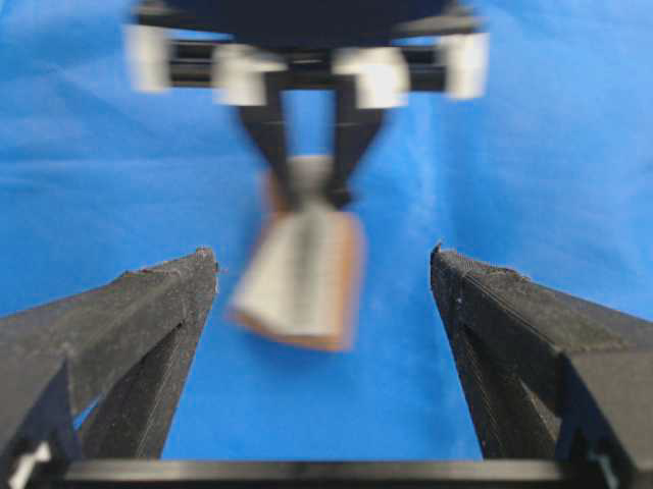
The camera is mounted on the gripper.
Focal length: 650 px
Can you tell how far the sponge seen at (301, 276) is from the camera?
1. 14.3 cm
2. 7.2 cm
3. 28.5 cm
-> 3. 28.5 cm
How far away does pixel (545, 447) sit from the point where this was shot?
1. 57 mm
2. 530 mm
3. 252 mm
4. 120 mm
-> 4. 120 mm
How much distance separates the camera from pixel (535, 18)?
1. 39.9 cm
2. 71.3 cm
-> 1. 39.9 cm
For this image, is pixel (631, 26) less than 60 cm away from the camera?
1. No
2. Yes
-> 2. Yes
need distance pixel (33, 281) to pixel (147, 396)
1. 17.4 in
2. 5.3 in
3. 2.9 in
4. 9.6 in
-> 4. 9.6 in
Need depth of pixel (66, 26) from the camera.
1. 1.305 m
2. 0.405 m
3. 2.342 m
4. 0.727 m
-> 2. 0.405 m
